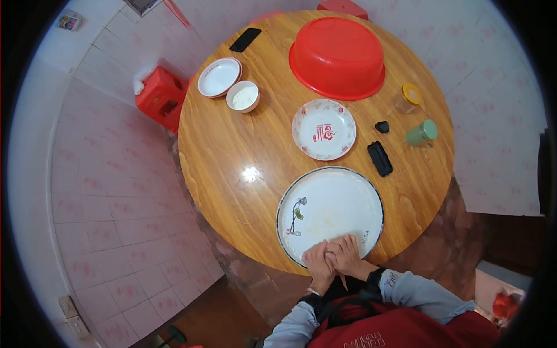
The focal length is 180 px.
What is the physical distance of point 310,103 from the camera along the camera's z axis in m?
0.547

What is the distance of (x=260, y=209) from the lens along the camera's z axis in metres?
0.586

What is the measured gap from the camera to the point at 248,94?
578mm

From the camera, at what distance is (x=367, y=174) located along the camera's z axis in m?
0.539

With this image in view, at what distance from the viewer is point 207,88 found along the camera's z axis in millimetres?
614

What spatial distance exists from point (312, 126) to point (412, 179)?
0.415 m

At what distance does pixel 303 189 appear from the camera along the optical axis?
54.8cm

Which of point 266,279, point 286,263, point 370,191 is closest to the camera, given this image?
point 370,191

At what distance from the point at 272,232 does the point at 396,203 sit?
44.1 cm

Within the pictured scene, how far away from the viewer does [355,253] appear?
422 millimetres

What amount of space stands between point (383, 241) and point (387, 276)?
0.212 meters

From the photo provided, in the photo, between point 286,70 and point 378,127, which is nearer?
point 378,127

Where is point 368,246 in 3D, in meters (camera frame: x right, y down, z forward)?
(0.288, 0.237, 0.503)

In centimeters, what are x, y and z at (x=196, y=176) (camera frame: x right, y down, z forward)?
(-32.1, 0.9, 63.1)

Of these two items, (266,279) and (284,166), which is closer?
(284,166)

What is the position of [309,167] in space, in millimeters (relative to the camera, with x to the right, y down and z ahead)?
(93, -21, 572)

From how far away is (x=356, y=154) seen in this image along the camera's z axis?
1.802 feet

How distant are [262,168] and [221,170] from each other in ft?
0.502

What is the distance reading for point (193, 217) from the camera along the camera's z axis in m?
1.404

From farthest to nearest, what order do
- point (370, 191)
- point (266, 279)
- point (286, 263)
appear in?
point (266, 279) > point (286, 263) > point (370, 191)

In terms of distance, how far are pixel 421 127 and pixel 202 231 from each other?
158.9 centimetres

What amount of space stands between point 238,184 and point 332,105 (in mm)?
415

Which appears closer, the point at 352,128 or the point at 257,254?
the point at 352,128
